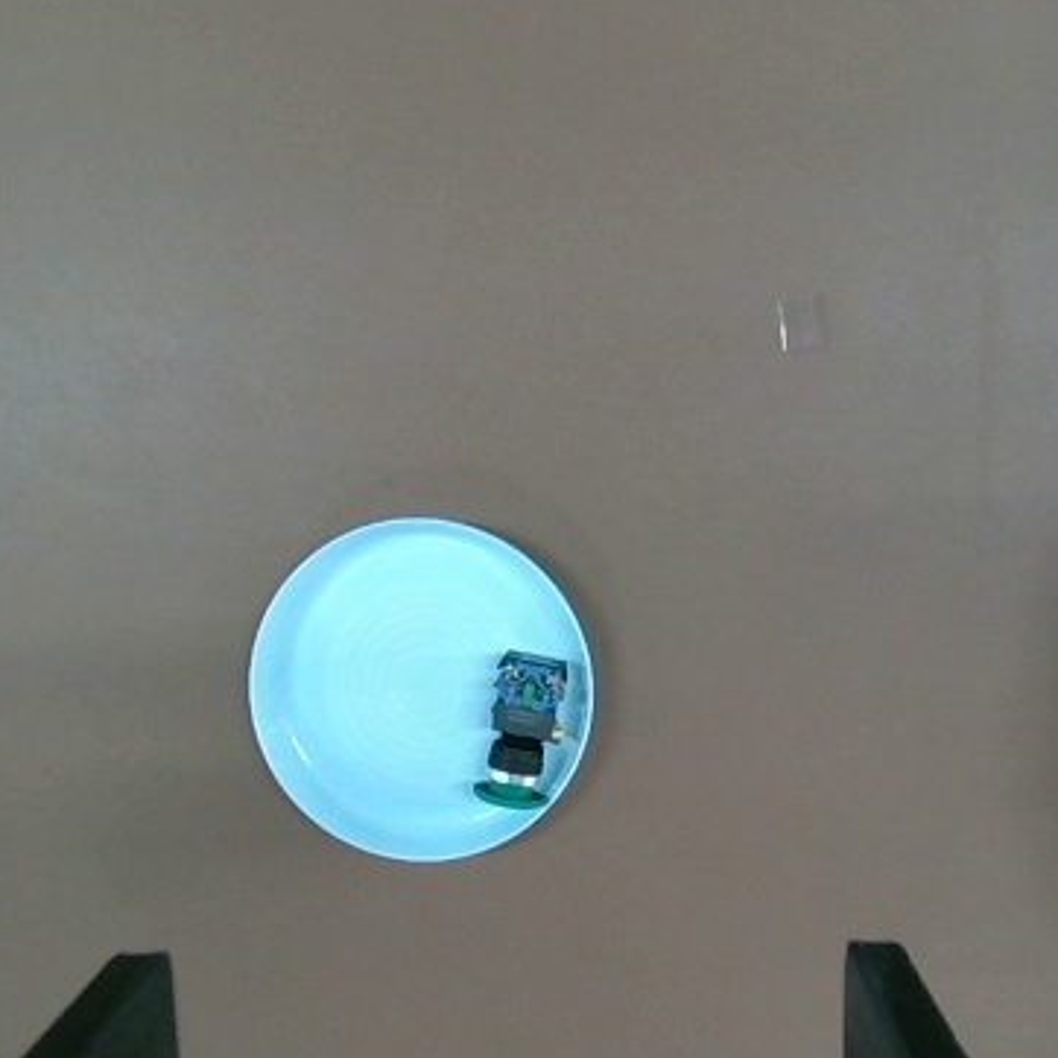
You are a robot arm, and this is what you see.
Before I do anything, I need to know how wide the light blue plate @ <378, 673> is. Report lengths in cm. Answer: 18.4 cm
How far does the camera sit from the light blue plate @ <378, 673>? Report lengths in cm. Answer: 61.1 cm
